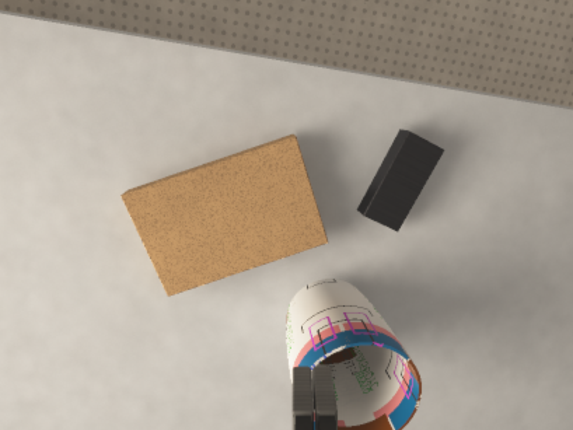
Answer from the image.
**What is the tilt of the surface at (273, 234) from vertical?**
90°

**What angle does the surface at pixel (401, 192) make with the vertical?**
90°

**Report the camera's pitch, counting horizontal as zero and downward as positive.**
74°

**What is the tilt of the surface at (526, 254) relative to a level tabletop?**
0°

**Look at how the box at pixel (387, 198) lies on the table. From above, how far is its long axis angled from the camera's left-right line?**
64°

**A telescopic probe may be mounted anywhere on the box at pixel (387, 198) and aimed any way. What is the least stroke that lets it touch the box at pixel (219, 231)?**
3.1 centimeters

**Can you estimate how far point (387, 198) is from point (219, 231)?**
12.7 centimeters

